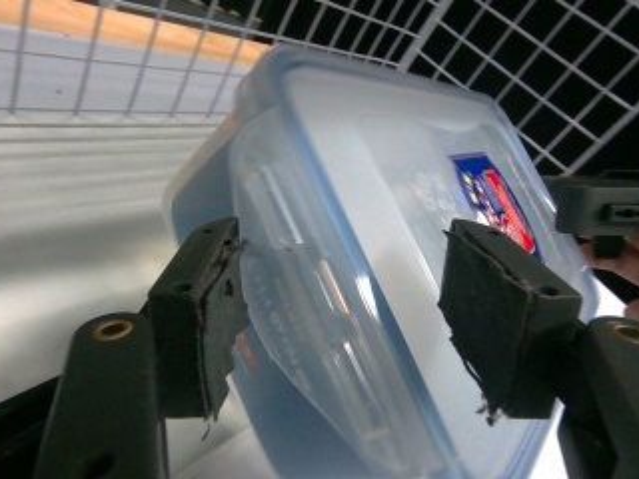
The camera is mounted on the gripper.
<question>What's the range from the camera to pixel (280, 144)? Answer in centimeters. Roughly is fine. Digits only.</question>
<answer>10</answer>
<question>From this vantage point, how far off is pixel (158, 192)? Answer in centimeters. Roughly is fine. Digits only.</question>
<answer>19</answer>
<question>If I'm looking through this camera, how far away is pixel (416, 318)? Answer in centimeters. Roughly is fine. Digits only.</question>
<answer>10</answer>
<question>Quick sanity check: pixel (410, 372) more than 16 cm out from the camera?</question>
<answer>No.</answer>
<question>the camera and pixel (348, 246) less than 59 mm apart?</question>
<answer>No.</answer>
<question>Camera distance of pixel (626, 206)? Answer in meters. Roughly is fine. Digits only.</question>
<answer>0.22</answer>
